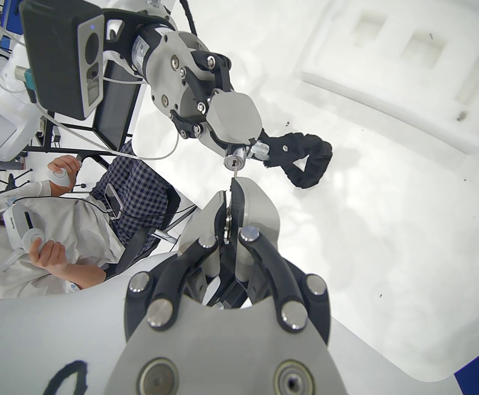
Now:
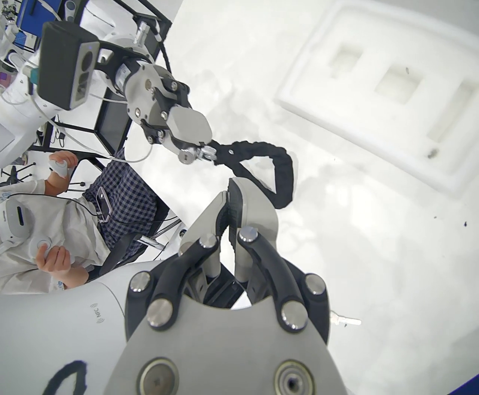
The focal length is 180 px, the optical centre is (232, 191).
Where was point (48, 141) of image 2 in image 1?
[49, 142]
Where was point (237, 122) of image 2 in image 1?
[254, 101]
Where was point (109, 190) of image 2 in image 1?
[117, 186]
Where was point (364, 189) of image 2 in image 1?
[394, 157]
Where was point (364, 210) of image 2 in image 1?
[395, 178]
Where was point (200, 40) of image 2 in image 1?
[206, 19]
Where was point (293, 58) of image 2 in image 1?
[310, 30]
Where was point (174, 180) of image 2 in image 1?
[189, 168]
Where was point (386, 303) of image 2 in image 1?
[420, 268]
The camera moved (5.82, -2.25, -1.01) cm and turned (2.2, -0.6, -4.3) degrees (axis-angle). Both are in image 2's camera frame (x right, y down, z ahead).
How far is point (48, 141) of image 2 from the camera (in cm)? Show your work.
In image 1: (49, 142)
Lens distortion: too large to triangulate
Depth ~ 77.7 cm
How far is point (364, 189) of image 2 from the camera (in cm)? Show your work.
In image 1: (394, 157)
Lens distortion: too large to triangulate
Depth ~ 29.6 cm
